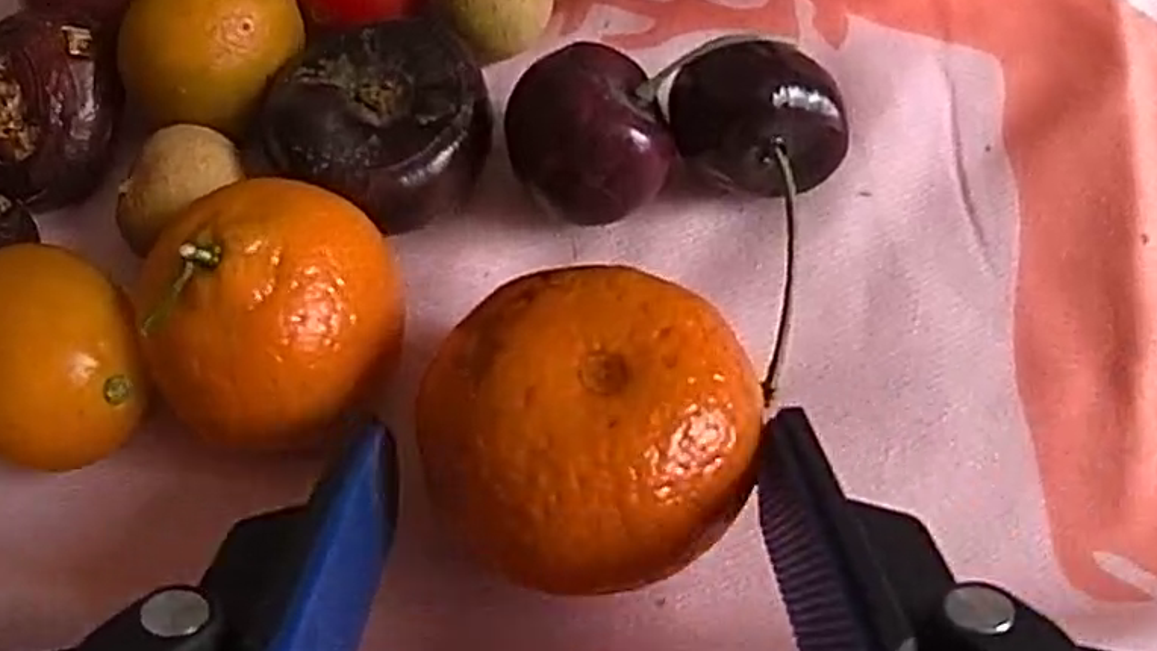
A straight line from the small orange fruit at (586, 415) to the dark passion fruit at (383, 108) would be seven centimetres long.
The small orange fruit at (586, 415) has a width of four centimetres.
